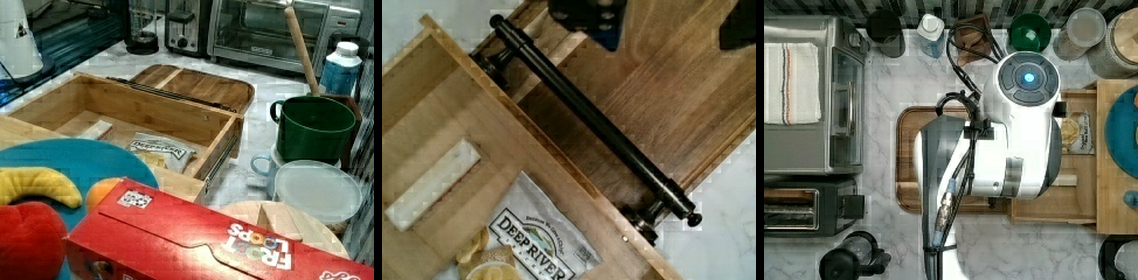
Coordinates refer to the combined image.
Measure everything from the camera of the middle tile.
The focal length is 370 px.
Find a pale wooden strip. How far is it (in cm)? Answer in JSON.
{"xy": [431, 183], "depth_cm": 39.8}
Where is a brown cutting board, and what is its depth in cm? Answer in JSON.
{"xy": [703, 90], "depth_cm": 44.5}
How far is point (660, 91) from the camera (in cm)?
44.8
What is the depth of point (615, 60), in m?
0.457
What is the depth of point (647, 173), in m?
0.365
